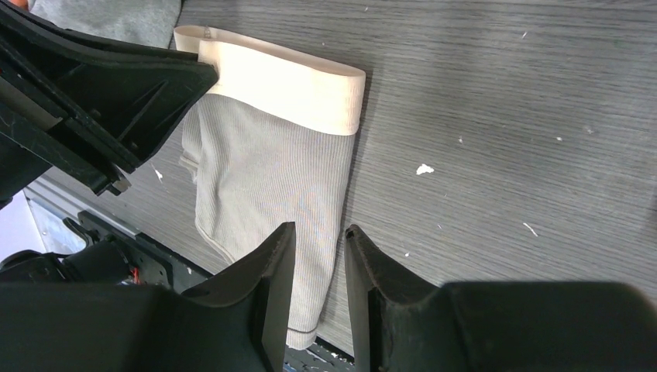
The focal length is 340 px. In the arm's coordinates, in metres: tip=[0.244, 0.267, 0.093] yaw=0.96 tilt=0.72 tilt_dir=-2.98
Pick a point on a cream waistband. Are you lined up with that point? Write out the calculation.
Cream waistband: at (297, 85)
Going straight down, the gripper lands at: (386, 177)
Error right in the image ≈ -0.052 m
Error up in the image ≈ 0.055 m
Image right, in the arm's axes = (cos(yaw), sin(yaw)) = (cos(0.96), sin(0.96)) = (0.574, 0.819)
Image up, in the arm's axes = (-sin(yaw), cos(yaw)) = (-0.819, 0.574)
Move = error right · image right + error up · image up = -0.052 · (0.574, 0.819) + 0.055 · (-0.819, 0.574) = (-0.075, -0.011) m
New position = tip + move = (0.244, 0.267) + (-0.075, -0.011) = (0.169, 0.256) m
Distance to move = √((-0.075)² + (-0.011)²) = 0.076 m
Lined up (within 0.02 m)? 0.076 ≥ 0.02, so no
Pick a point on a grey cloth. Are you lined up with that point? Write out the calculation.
Grey cloth: at (138, 22)
Going straight down, the gripper lands at: (386, 177)
Error right in the image ≈ -0.220 m
Error up in the image ≈ 0.098 m
Image right, in the arm's axes = (cos(yaw), sin(yaw)) = (cos(0.96), sin(0.96)) = (0.574, 0.819)
Image up, in the arm's axes = (-sin(yaw), cos(yaw)) = (-0.819, 0.574)
Move = error right · image right + error up · image up = -0.220 · (0.574, 0.819) + 0.098 · (-0.819, 0.574) = (-0.207, -0.124) m
New position = tip + move = (0.244, 0.267) + (-0.207, -0.124) = (0.037, 0.143) m
Distance to move = √((-0.207)² + (-0.124)²) = 0.241 m
Lined up (within 0.02 m)? 0.241 ≥ 0.02, so no
